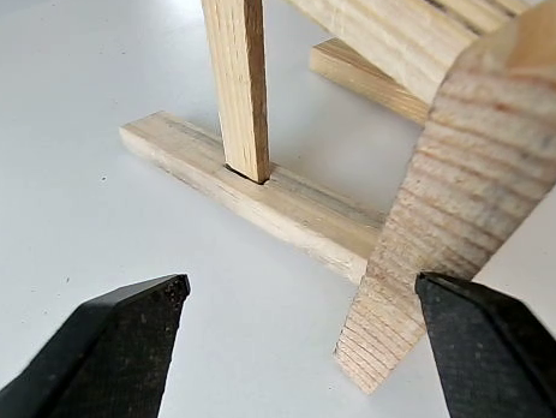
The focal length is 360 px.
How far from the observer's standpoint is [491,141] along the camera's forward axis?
7.2 cm

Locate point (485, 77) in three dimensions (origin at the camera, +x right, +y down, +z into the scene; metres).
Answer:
(0.038, -0.024, 0.070)

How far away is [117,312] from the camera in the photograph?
2.64 inches

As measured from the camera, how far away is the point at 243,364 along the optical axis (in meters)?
0.157

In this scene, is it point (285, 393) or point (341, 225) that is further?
point (341, 225)

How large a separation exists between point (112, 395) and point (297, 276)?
0.448ft

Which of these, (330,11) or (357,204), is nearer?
(330,11)

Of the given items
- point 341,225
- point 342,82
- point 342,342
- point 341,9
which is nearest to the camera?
point 341,9

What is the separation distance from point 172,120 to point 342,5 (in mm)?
205

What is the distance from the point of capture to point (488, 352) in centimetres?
6.2

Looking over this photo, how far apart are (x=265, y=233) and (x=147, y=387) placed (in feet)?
0.476

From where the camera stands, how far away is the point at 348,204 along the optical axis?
0.213 metres

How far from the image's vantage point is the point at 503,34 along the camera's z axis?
0.070 meters

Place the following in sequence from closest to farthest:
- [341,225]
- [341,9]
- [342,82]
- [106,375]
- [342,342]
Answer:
[106,375] < [341,9] < [342,342] < [341,225] < [342,82]

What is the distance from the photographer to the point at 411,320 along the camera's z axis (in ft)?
0.344

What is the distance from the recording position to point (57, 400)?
5.1 cm

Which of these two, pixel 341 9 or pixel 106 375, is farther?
pixel 341 9

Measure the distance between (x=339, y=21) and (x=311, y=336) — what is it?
12.7 centimetres

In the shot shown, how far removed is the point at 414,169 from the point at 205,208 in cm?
16.7

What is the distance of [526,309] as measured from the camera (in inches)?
2.53

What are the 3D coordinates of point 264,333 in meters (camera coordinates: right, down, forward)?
(-0.006, 0.059, 0.168)

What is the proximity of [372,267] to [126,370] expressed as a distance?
0.072 m

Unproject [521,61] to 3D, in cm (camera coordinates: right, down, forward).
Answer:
(4.3, -2.6, 6.7)
